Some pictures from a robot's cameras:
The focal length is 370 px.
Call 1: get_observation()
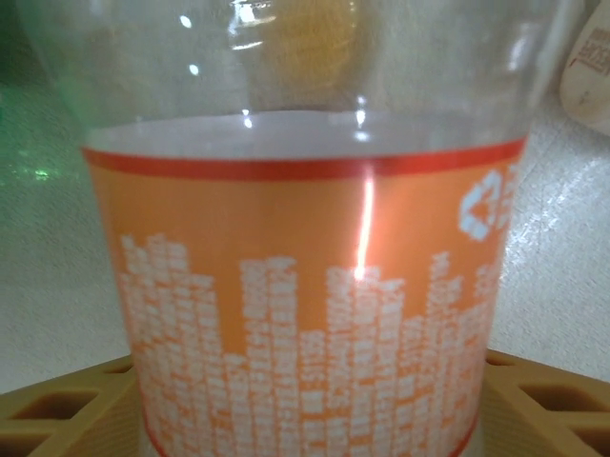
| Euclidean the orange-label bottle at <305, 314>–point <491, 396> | 5 cm |
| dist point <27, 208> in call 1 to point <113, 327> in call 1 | 4 cm |
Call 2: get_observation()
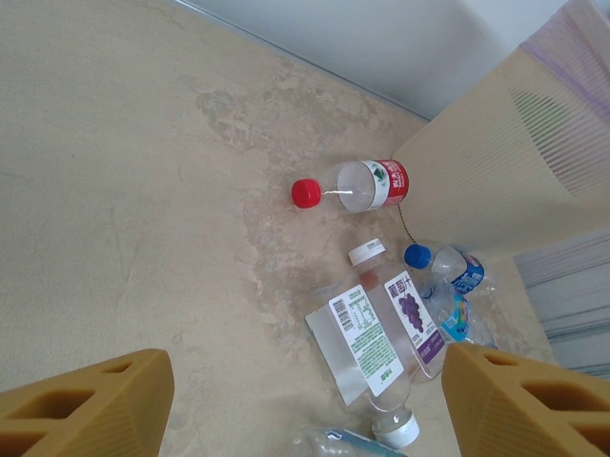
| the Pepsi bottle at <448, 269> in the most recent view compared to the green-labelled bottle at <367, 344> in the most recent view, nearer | The green-labelled bottle |
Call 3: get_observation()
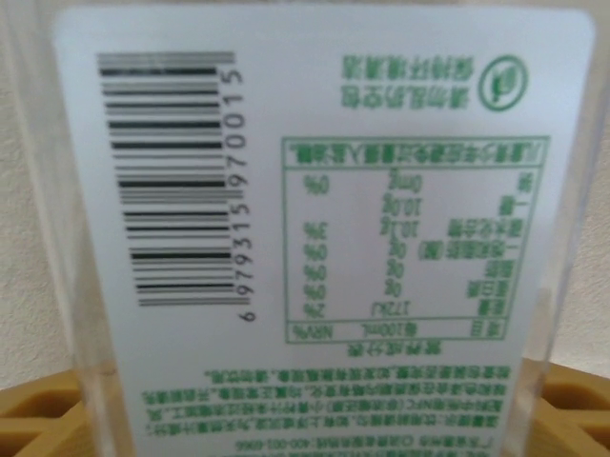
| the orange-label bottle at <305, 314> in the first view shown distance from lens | 5 cm |
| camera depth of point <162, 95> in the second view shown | 38 cm |
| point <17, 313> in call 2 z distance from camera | 23 cm |
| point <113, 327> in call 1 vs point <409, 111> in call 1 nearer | Point <409, 111> in call 1 |
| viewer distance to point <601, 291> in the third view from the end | 10 cm |
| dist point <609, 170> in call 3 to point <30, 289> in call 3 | 14 cm |
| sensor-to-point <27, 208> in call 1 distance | 10 cm |
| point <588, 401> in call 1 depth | 6 cm |
